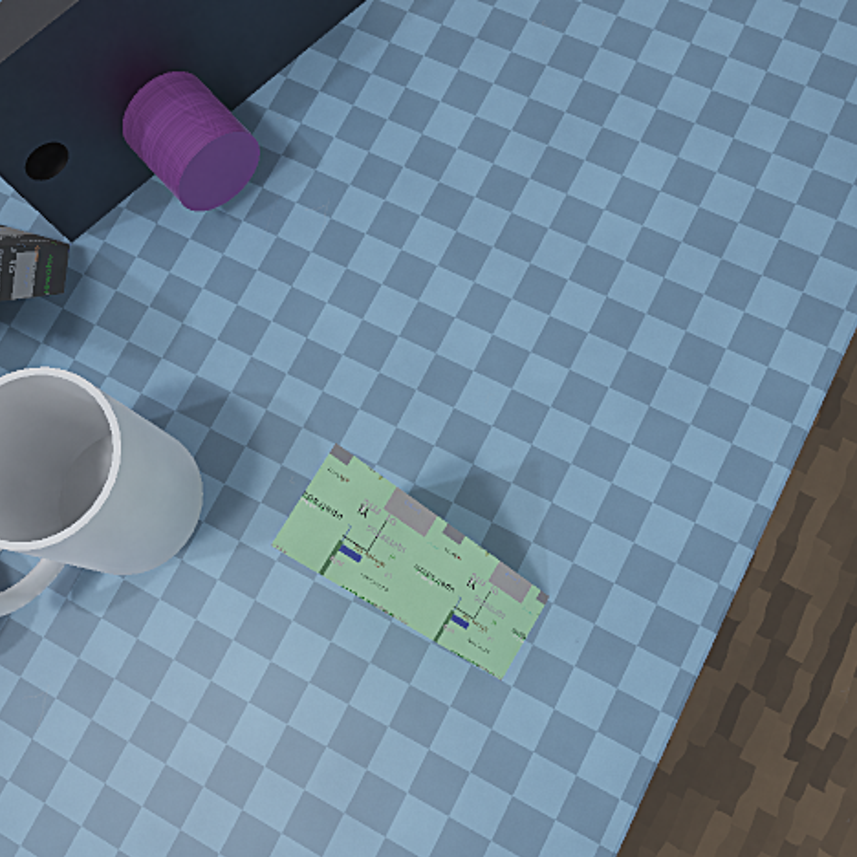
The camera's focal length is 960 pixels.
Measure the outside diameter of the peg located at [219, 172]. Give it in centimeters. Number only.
4.7
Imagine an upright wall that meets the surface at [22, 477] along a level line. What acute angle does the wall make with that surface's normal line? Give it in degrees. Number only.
90
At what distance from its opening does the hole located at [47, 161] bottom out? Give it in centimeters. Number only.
1.4
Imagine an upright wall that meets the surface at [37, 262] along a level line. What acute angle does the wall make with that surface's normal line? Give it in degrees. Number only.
90
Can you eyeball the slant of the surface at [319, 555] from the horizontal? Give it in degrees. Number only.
51
